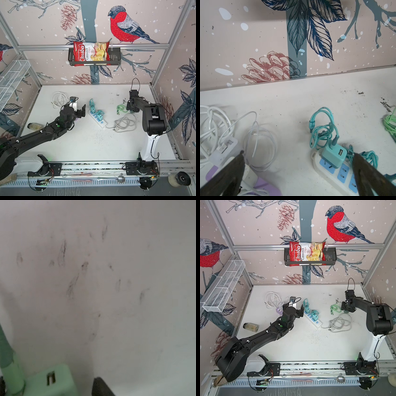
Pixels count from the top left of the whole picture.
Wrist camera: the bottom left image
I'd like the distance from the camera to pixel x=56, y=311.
9.5 cm
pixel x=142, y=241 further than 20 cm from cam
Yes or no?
No
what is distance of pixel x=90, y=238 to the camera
9.9 cm
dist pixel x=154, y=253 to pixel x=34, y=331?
8.8 cm
